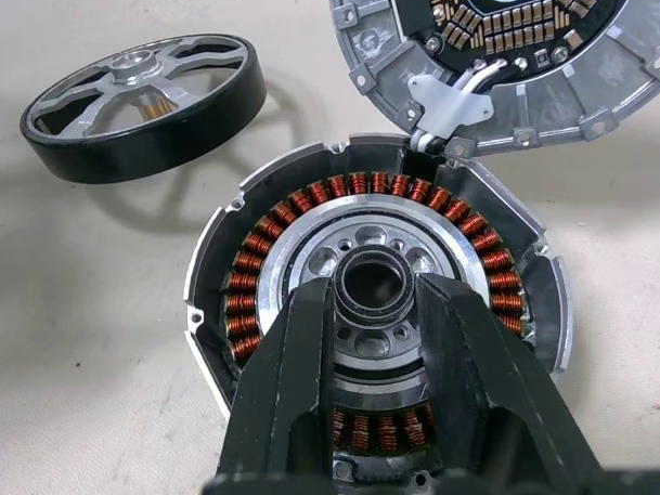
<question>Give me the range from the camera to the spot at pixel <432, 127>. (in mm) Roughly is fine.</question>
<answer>Roughly 117 millimetres.</answer>
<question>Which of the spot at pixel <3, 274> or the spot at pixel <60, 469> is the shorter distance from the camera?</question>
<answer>The spot at pixel <60, 469>.</answer>
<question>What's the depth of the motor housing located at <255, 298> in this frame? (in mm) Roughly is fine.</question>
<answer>Roughly 109 millimetres.</answer>
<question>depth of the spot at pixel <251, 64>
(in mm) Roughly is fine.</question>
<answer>Roughly 139 millimetres.</answer>
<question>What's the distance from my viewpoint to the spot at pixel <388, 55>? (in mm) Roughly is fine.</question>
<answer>Roughly 115 millimetres.</answer>
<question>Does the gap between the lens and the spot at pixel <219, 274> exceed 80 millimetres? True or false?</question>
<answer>True.</answer>
